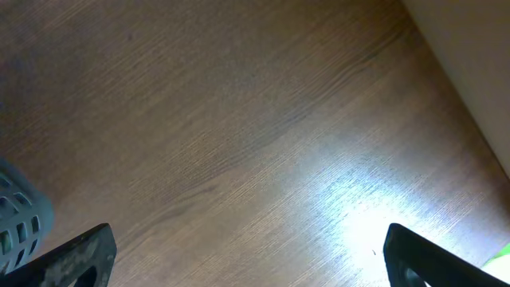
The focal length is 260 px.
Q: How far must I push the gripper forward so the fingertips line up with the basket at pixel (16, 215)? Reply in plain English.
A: Approximately 0.12m.
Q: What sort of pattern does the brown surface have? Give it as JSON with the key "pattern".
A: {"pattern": "wood grain"}
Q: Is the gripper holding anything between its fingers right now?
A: No, there is nothing between the gripper's fingers.
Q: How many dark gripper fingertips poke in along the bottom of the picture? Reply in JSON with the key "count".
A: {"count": 2}
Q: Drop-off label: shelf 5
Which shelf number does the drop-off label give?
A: The label gives shelf 5.
